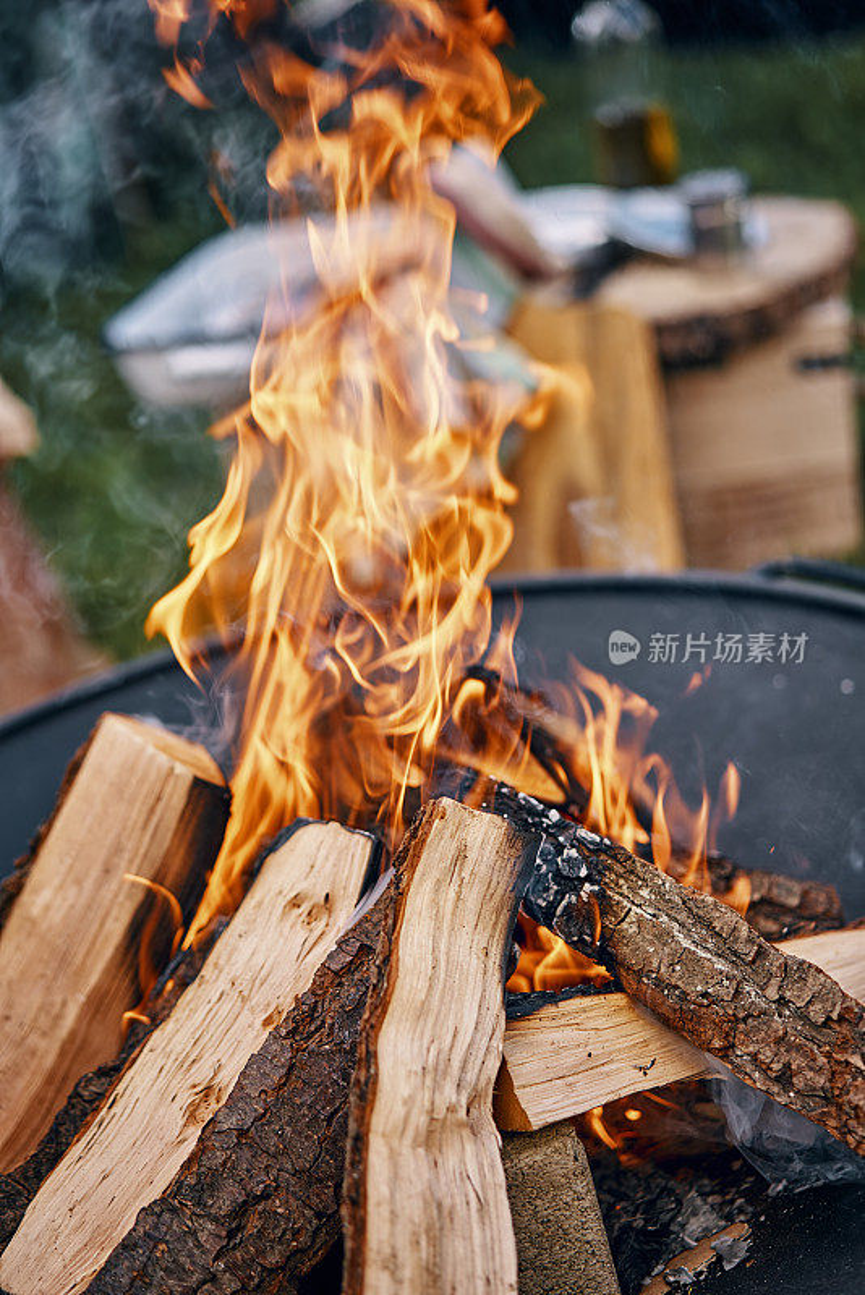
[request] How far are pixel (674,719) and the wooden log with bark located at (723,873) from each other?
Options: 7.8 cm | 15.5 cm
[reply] 15.5 cm
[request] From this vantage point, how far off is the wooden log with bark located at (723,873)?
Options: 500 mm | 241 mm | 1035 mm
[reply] 1035 mm
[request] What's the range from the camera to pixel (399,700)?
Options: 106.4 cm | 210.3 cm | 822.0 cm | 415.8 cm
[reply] 106.4 cm
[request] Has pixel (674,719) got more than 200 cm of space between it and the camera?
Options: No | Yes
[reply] No
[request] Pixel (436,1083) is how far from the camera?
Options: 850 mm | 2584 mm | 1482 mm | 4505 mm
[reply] 850 mm
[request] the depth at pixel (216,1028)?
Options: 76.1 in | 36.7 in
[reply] 36.7 in
